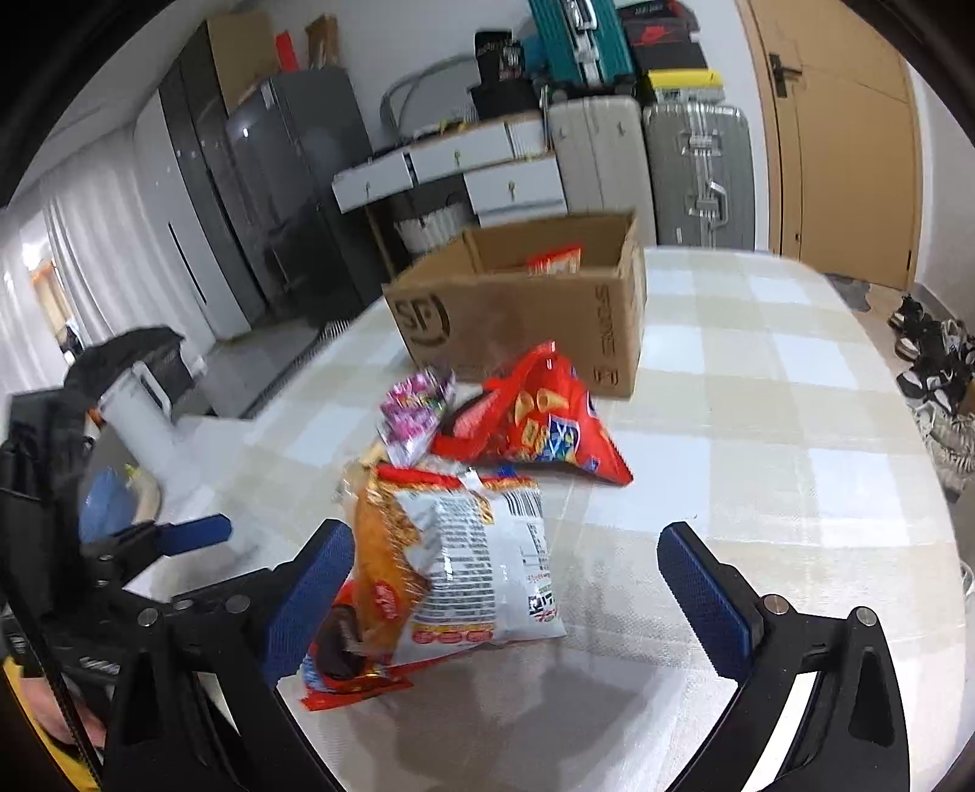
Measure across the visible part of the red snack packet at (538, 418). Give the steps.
True size ≈ 6.7 cm
Edge pixels: (532, 461), (549, 342)
Apparent size = sqrt((549 - 532)^2 + (461 - 342)^2) = 120 px
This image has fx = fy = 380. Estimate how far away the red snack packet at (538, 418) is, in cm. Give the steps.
Depth = focal length * true size / apparent size = 380 * 6.7 / 120 = 21.2 cm
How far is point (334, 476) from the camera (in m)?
0.291
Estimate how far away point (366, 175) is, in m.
1.268
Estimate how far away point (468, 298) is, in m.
0.266
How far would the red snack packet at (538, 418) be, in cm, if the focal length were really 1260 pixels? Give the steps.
Depth = focal length * true size / apparent size = 1260 * 6.7 / 120 = 70.3 cm
